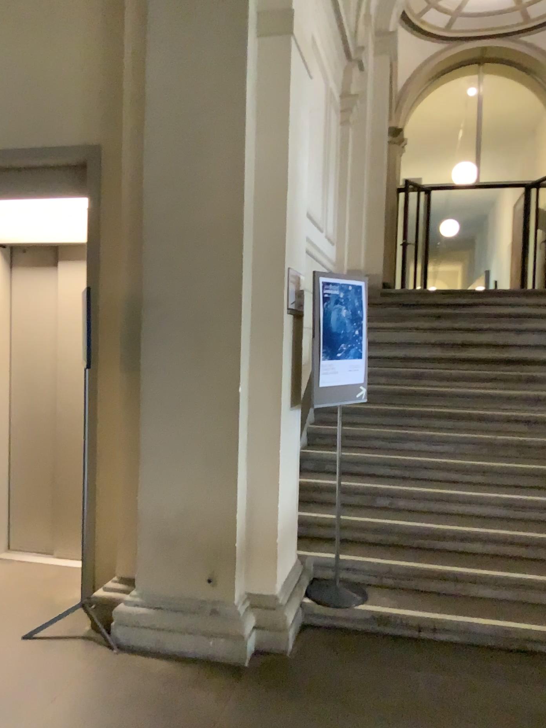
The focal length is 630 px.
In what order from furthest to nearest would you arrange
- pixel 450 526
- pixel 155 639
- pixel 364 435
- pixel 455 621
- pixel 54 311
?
pixel 364 435 > pixel 54 311 > pixel 450 526 > pixel 455 621 > pixel 155 639

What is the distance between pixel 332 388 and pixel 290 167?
120 cm

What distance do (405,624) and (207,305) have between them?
1.96 meters

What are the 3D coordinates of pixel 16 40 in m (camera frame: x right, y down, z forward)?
(-1.56, -1.96, 3.77)

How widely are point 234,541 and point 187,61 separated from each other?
94.5 inches

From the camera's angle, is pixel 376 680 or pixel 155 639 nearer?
pixel 376 680

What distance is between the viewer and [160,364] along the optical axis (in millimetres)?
3179

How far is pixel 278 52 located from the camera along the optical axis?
10.3 ft

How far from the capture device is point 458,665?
10.0 ft

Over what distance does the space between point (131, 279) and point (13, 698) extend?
1984 millimetres

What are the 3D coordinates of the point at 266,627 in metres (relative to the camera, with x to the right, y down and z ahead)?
(-0.03, 1.33, 3.18)

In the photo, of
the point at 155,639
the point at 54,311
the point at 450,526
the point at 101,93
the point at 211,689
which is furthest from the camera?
the point at 54,311

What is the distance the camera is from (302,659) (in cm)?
308

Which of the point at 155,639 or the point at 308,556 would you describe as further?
the point at 308,556

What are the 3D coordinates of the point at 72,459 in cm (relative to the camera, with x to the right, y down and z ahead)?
(-141, 67, 439)

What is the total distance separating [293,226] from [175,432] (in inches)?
47.7

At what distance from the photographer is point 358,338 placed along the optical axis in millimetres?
3652

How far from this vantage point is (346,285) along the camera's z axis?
358 cm

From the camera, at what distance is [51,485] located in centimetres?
443

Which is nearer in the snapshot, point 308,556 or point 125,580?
point 125,580

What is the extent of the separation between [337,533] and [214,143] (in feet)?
8.06

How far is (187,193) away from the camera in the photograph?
312cm

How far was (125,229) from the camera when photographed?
3.46 metres
